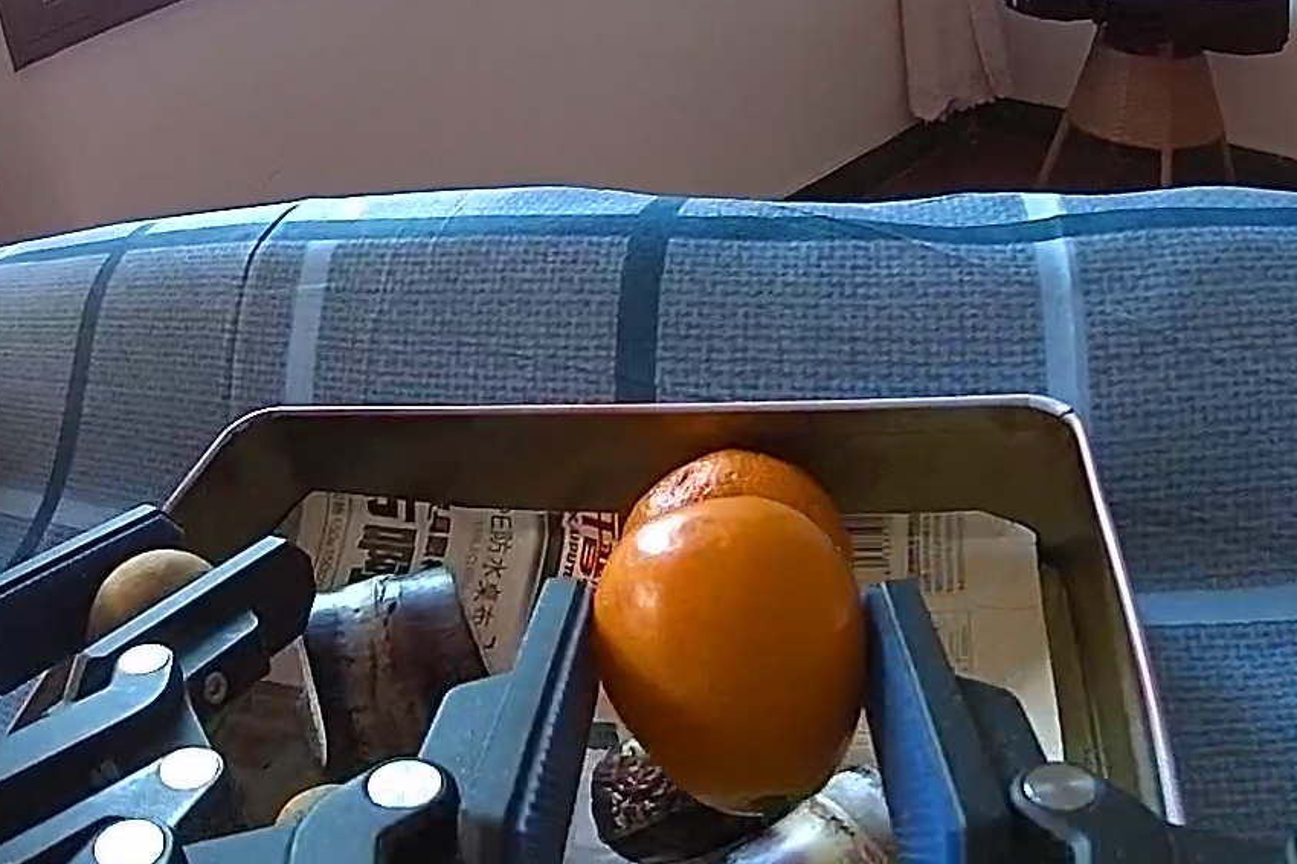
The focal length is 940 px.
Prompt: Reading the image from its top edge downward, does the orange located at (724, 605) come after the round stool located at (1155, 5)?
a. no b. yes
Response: b.

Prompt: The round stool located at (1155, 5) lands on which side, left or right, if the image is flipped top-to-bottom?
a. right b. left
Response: a.

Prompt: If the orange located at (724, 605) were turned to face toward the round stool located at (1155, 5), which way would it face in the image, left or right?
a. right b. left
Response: a.

